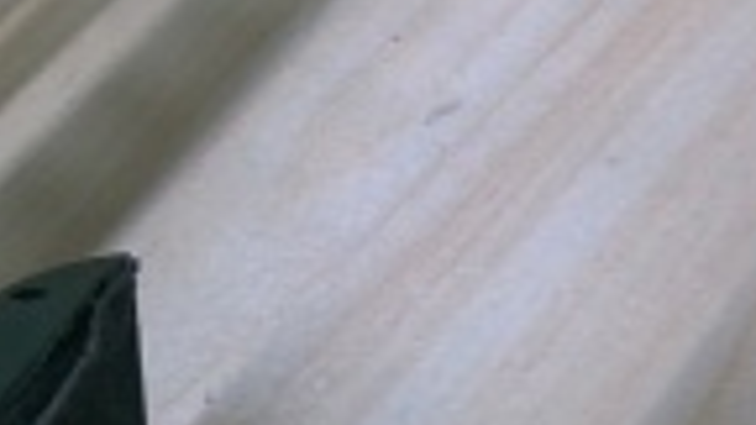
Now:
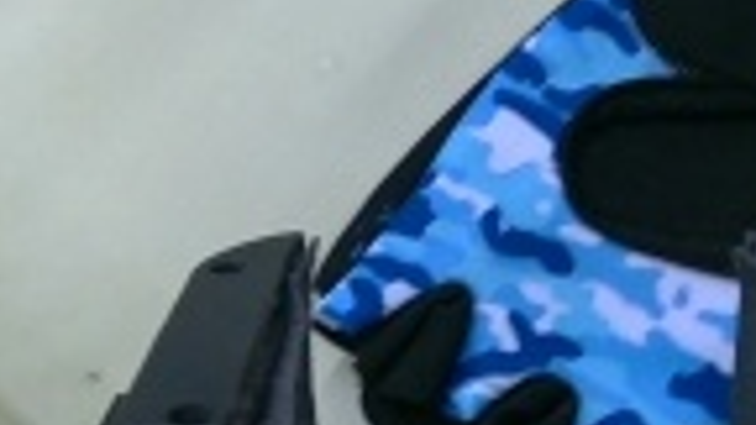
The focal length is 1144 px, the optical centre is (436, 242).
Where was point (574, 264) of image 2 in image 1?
out of view
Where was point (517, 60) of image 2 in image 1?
out of view
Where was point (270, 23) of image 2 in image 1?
out of view
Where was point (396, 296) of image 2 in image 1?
out of view
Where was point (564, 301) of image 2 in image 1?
out of view
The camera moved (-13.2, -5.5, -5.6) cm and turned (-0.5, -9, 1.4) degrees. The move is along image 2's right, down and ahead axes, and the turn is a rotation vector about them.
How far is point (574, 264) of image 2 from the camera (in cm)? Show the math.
Match in image 1: out of view, so can't triangulate
Depth ≈ 19.5 cm
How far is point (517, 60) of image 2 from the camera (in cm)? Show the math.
Match in image 1: out of view, so can't triangulate
Depth ≈ 21.1 cm
